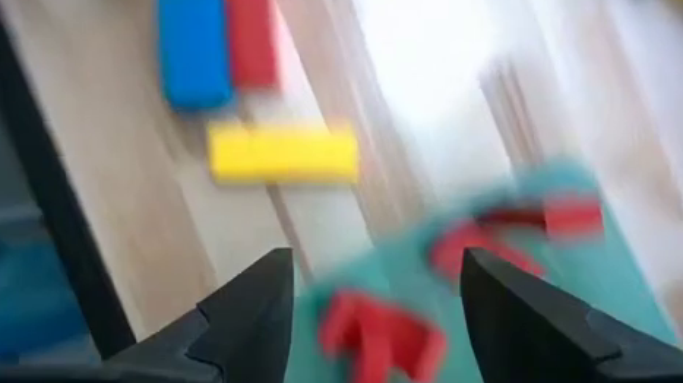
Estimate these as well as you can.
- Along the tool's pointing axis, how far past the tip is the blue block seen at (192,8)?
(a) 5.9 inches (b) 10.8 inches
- (a)
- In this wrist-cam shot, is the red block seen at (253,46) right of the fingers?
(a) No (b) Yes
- (a)
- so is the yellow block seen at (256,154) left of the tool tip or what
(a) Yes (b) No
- (a)
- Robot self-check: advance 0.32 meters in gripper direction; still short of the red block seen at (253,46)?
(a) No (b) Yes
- (a)
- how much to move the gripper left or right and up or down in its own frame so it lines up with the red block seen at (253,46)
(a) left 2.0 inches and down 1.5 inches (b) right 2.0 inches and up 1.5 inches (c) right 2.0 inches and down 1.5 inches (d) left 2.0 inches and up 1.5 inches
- (d)
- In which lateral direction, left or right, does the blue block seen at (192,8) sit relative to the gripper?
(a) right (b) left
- (b)
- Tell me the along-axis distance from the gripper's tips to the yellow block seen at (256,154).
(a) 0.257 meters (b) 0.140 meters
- (b)
